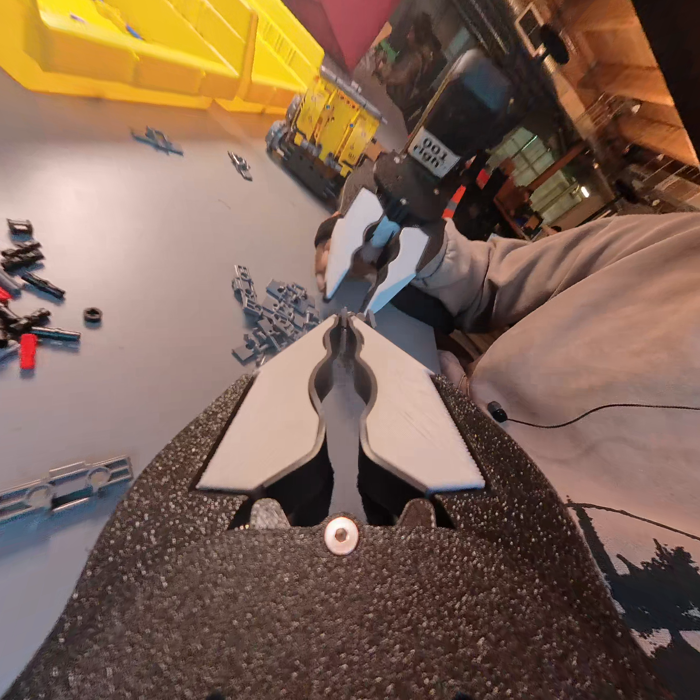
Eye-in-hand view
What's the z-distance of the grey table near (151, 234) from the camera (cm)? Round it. about 20 cm
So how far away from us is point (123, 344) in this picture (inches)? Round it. about 6 in
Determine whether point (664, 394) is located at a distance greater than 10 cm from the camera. yes
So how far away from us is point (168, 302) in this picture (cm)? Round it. about 19 cm
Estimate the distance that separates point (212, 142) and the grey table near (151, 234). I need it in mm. about 181 mm
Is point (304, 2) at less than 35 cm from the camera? no
